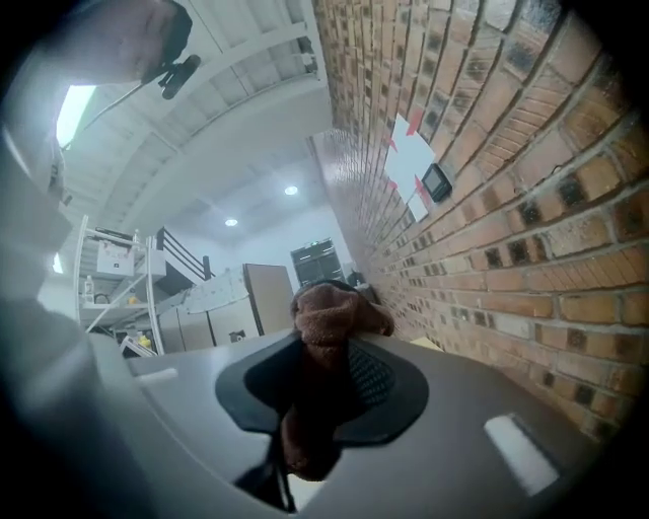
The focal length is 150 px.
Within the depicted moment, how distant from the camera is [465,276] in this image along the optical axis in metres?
0.372

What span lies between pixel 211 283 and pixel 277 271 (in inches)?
39.98

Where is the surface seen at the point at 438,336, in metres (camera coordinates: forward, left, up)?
(0.631, -0.583, -0.421)

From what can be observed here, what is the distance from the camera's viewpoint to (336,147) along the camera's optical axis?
1405 millimetres

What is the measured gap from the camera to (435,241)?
1.609 ft

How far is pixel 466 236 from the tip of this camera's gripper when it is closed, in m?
0.463

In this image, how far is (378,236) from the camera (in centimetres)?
122.7

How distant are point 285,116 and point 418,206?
118.6cm

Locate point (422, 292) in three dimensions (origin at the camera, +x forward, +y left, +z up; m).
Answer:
(0.730, -0.518, -0.203)

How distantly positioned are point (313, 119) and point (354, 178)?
24.35 inches

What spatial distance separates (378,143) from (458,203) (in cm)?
48.0

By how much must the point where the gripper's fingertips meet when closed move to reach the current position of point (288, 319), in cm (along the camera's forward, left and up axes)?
(206.6, 54.8, -93.1)

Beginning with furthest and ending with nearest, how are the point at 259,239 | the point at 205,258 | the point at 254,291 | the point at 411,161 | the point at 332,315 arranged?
the point at 259,239
the point at 205,258
the point at 254,291
the point at 411,161
the point at 332,315

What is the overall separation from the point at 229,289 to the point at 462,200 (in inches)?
88.96

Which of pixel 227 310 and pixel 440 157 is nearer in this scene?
pixel 440 157

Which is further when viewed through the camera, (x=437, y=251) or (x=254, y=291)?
(x=254, y=291)

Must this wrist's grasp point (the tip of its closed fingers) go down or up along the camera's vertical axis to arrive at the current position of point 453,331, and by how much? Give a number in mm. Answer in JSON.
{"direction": "down", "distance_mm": 270}

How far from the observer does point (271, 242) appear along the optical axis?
6.161 m

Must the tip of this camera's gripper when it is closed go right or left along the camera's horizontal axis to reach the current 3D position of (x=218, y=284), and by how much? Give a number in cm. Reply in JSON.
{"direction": "left", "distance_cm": 146.7}

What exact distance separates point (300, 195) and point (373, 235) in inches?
218.87

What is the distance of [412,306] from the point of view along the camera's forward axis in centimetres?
93.9

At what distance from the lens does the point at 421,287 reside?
72.2 centimetres

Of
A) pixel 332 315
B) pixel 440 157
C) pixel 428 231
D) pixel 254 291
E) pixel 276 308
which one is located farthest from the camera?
pixel 276 308

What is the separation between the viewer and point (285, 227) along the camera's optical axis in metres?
6.144

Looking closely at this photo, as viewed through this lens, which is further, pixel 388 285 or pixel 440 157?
pixel 388 285

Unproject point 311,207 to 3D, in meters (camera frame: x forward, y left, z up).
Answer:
(6.094, 0.554, 1.931)

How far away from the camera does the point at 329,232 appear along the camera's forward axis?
19.349 feet
